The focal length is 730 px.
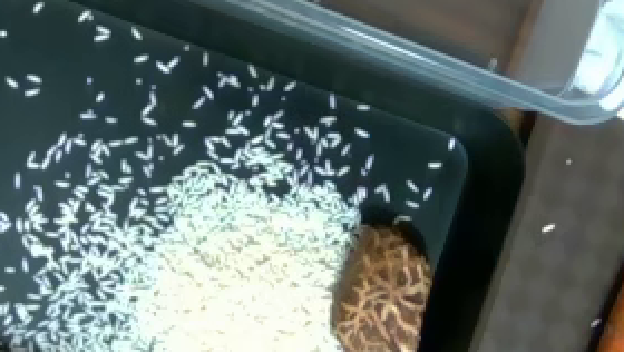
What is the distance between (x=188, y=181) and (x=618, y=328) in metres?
0.212

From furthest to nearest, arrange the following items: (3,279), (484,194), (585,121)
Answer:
1. (484,194)
2. (3,279)
3. (585,121)

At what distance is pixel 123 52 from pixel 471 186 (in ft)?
0.570

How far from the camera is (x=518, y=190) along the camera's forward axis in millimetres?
331

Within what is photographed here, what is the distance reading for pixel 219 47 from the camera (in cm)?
33.0

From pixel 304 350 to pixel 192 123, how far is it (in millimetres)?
117

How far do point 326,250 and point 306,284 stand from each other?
0.018 meters

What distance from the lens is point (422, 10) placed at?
1.138 ft

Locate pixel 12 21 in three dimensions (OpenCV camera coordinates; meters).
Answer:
(-0.136, -0.070, 0.317)

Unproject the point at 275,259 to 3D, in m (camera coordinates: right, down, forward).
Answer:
(-0.018, 0.038, 0.336)

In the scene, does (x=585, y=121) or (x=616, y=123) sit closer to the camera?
(x=585, y=121)

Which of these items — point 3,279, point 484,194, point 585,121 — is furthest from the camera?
point 484,194

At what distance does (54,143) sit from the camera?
1.051 feet

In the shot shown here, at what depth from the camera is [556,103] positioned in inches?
10.00

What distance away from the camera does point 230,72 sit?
0.333m

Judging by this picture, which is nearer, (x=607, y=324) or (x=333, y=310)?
(x=333, y=310)

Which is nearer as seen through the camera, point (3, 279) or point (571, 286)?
point (3, 279)

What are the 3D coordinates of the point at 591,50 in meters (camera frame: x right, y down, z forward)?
(0.107, -0.049, 0.284)

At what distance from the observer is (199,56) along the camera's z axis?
330 millimetres

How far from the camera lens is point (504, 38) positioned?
0.354 m

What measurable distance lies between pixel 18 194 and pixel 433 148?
0.193 metres

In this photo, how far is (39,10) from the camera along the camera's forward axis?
31.8 centimetres

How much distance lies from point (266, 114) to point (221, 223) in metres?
0.054
